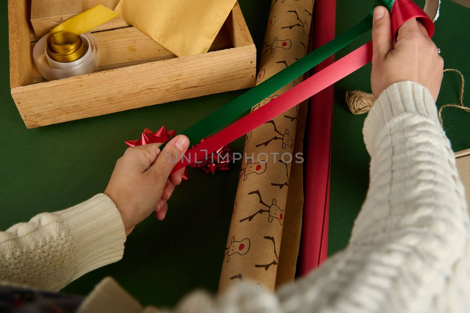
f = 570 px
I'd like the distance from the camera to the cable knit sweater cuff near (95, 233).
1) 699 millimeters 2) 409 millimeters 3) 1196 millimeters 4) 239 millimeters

1

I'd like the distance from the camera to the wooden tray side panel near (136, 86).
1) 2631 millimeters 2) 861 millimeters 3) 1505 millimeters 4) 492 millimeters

2

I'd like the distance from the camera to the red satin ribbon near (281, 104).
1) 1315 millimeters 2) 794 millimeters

2

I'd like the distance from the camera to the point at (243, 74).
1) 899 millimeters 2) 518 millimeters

1

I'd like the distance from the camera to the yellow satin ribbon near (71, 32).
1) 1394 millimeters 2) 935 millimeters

2

